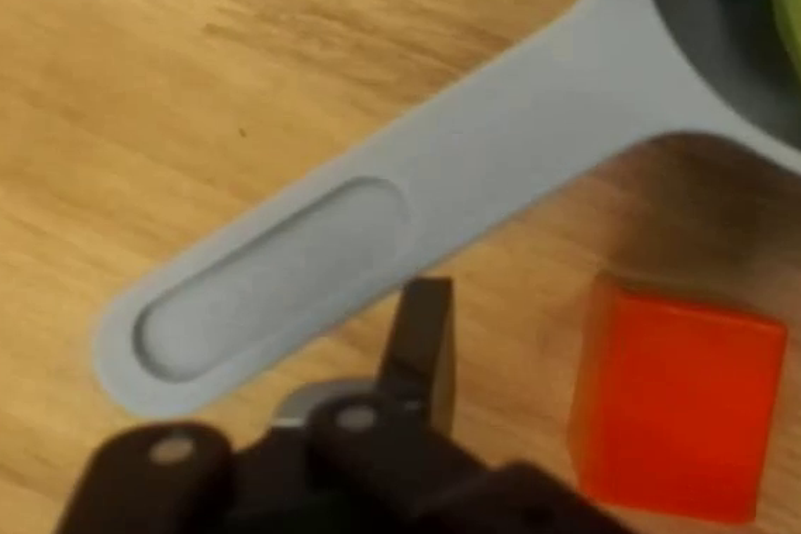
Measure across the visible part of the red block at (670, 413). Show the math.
True size ≈ 3.5 cm
Edges: (652, 514), (693, 293)
Apparent size = √((693 − 652)² + (514 − 293)²) = 225 px
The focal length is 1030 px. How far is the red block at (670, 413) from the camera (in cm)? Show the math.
Distance = focal length × true size ÷ apparent size = 1030 × 3.5 ÷ 225 = 16.0 cm
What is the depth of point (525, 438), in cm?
19.3
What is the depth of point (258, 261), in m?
0.135
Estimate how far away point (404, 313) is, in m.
0.141
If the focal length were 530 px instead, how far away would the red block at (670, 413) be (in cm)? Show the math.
Distance = focal length × true size ÷ apparent size = 530 × 3.5 ÷ 225 = 8.2 cm
